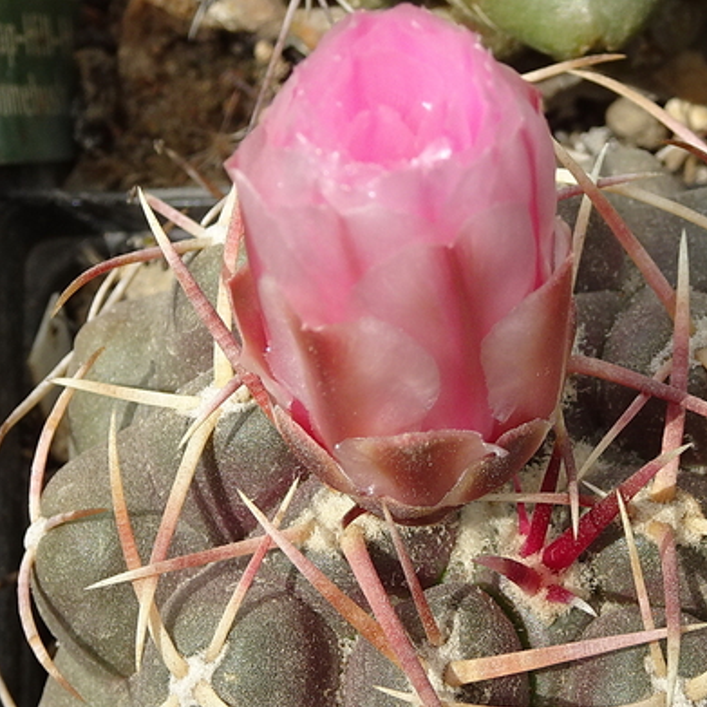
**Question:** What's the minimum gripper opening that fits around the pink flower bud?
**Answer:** My estimate is 0.9 inches.

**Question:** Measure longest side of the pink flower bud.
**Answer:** My estimate is 1.4 inches.

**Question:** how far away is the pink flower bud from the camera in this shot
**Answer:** Estimated at 4.6 inches.

